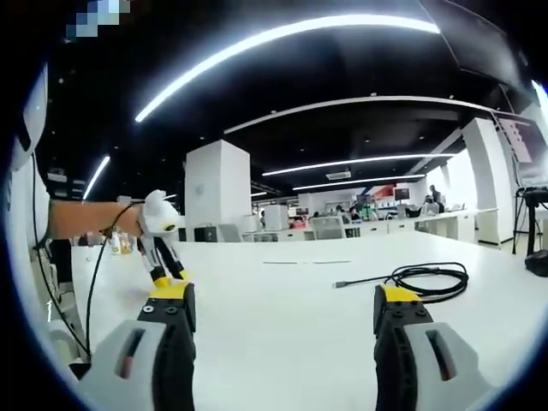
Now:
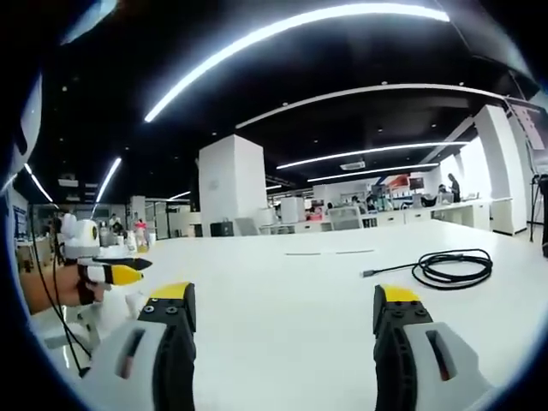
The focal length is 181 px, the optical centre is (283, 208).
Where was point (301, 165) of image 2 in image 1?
[287, 173]
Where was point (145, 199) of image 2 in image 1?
[131, 199]
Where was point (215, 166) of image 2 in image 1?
[201, 171]
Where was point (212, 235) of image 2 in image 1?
[196, 239]
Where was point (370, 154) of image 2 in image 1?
[356, 164]
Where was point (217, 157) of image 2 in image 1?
[203, 161]
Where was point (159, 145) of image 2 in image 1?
[148, 146]
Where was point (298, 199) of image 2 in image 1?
[282, 206]
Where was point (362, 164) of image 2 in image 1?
[348, 174]
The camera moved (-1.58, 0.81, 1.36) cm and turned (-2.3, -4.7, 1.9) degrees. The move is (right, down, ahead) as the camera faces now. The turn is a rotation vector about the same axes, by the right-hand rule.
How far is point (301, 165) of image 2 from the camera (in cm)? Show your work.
Match in image 1: (287, 173)
Lens distortion: small
Corrected for the turn = (287, 173) rotated by (2.3, 4.7, -1.9) degrees = (301, 165)
Parallax in x = 301 − 301 = 0 px, too small to triangulate
Depth ≈ 535.2 cm
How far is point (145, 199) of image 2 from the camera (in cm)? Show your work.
Match in image 1: (131, 199)
Lens distortion: too large to triangulate
Depth ≈ 518.6 cm
